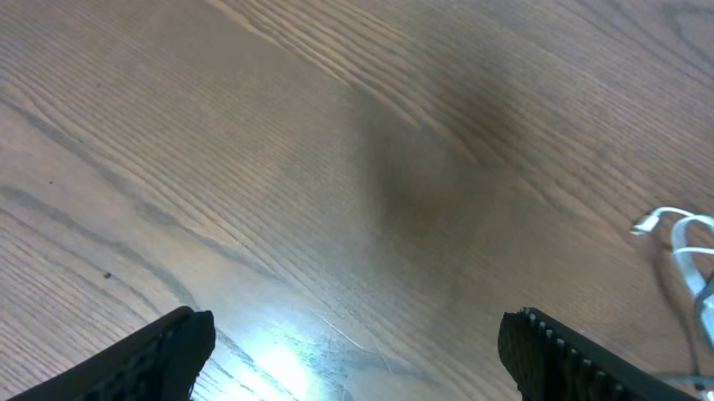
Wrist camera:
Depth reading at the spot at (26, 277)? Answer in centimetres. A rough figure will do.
about 31 centimeters
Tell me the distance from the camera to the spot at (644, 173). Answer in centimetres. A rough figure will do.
about 33 centimeters
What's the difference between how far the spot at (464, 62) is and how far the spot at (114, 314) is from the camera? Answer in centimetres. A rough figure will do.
about 5 centimeters
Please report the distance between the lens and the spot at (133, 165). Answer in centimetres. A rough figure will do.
about 33 centimeters
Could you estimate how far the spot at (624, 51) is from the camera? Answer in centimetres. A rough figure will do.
about 36 centimeters
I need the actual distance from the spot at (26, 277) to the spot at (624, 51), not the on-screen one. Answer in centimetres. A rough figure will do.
about 59 centimeters
